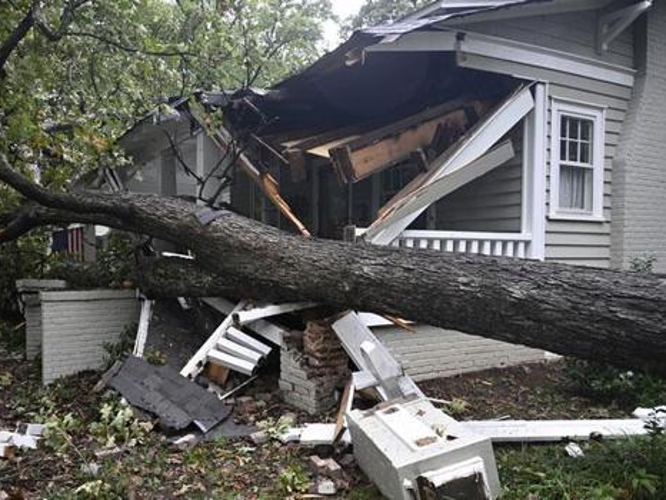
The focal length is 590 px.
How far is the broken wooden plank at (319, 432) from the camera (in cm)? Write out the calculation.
Edges: (300, 434), (334, 435)
Physical size ~ 27.1 cm
Apparent size = sqrt((334 - 300)**2 + (435 - 434)**2) = 34 px
Depth = focal length * physical size / apparent size = 590 * 27.1 / 34 = 470.3 cm
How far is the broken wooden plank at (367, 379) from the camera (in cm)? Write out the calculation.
Edges: (352, 381), (378, 381)
Physical size ~ 23.9 cm
Apparent size = 378 - 352 = 26 px
Depth = focal length * physical size / apparent size = 590 * 23.9 / 26 = 542.3 cm
